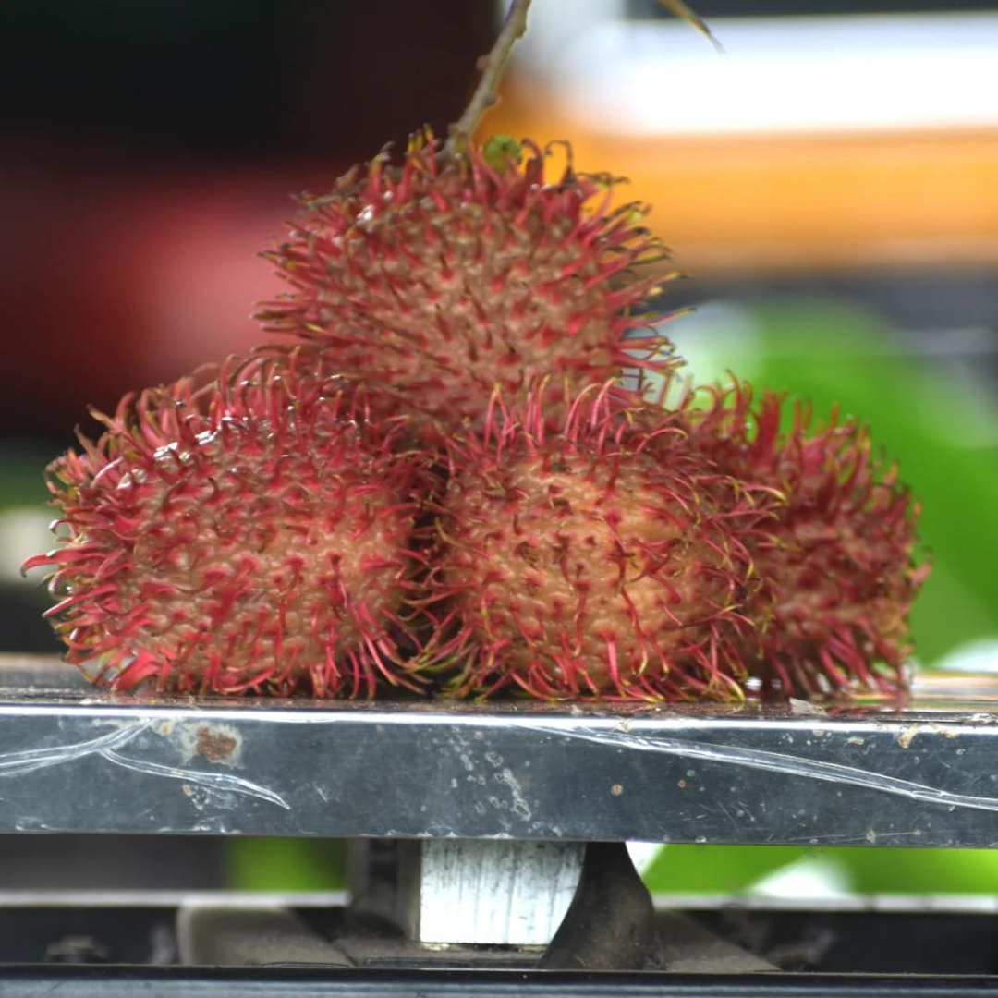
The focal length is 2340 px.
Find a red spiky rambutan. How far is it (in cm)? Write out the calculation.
Position in the image: (470, 278)
Edge pixels: (266, 254), (664, 278)
Size in the image = √((664 − 266)² + (278 − 254)²) = 399 px
Physical size ≈ 5.8 cm
Distance from the camera = focal length × physical size ÷ size in the image = 2340 × 5.8 ÷ 399 = 34.0 cm
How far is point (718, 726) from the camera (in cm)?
27.6
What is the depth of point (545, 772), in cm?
27.4
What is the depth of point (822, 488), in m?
0.346
